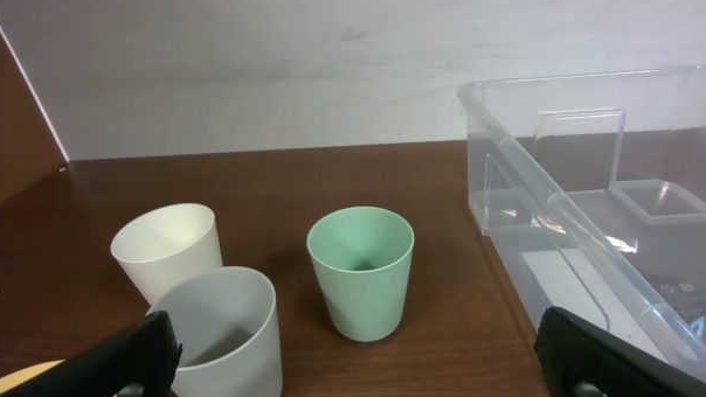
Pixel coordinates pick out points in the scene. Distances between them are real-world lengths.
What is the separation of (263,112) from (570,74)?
0.473 meters

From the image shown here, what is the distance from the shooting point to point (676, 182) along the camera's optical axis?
0.429 meters

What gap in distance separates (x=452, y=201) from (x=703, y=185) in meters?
0.265

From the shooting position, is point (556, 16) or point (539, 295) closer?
point (539, 295)

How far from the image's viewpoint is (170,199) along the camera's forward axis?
52.4cm

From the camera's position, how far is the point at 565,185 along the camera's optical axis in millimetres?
441

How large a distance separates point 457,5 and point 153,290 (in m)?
0.501

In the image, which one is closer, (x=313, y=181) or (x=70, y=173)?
(x=313, y=181)

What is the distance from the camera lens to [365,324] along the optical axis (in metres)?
0.276

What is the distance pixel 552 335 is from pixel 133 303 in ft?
1.214

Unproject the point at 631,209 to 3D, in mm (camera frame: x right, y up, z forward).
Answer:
(305, -12, 406)

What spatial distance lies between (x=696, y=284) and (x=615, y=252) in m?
0.232

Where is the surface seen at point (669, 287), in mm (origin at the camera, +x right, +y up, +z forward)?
(264, -75, 308)

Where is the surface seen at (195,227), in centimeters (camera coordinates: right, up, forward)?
(-13.7, -2.5, 33.4)

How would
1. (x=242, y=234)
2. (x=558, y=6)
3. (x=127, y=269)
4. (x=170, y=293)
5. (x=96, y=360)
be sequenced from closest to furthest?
1. (x=96, y=360)
2. (x=170, y=293)
3. (x=127, y=269)
4. (x=242, y=234)
5. (x=558, y=6)

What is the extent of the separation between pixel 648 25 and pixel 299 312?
601 millimetres

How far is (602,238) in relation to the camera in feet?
0.558

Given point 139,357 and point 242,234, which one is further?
point 242,234

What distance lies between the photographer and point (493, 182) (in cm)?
33.8

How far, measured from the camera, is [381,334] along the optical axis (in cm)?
29.0

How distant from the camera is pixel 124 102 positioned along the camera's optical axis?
61.2cm

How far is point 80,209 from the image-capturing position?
0.519 m

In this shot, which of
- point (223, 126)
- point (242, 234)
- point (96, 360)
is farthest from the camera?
point (223, 126)
